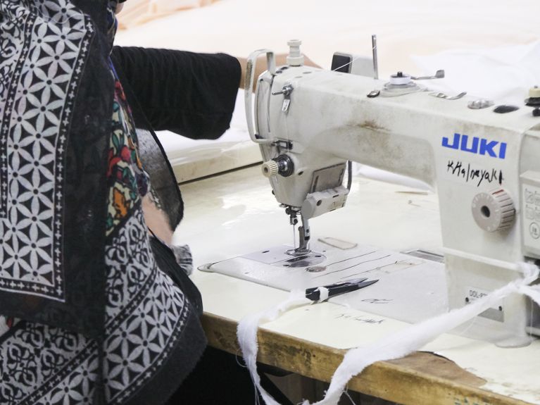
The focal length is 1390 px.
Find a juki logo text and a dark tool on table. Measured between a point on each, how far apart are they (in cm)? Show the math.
Juki logo text: at (476, 146), depth ≈ 170.7 cm
Dark tool on table: at (337, 289), depth ≈ 190.9 cm
Offset in the image plane ≈ 24.7 cm
Depth offset = 190.9 − 170.7 = 20.2 cm
Straight-line distance = √(offset in the image plane² + depth offset²) = √(24.7² + 20.2²) = 31.9 cm
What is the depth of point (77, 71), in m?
1.587
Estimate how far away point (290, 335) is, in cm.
177.6
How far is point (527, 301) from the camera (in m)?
1.693
